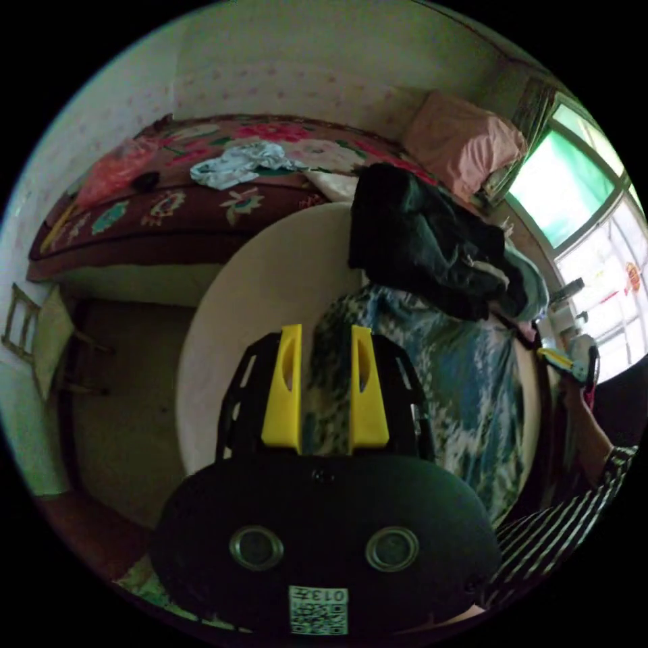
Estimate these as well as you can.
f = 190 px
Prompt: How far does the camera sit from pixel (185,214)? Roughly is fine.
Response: about 16 in

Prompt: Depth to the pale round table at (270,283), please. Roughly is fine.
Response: about 13 in

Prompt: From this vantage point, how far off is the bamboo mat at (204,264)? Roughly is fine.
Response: not found

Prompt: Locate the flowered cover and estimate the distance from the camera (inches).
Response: (203,196), 17 in

